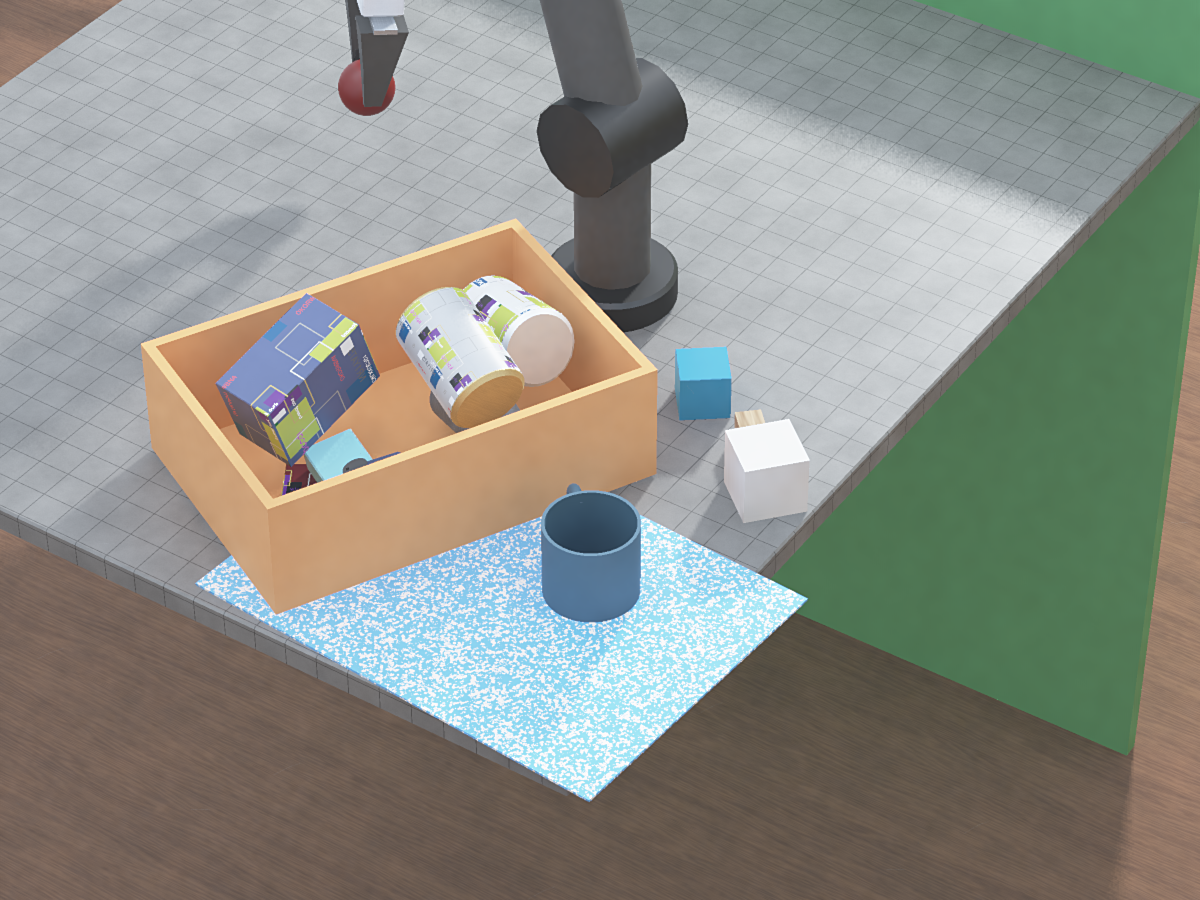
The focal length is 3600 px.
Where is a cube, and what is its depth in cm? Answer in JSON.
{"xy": [766, 471], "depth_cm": 316.6}
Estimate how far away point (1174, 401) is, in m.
3.96
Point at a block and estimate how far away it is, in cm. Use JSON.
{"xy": [703, 383], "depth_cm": 328.2}
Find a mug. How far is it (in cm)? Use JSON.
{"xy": [590, 555], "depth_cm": 304.6}
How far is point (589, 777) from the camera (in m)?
2.95
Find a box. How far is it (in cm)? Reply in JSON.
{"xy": [298, 379], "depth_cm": 313.3}
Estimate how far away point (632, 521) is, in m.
3.10
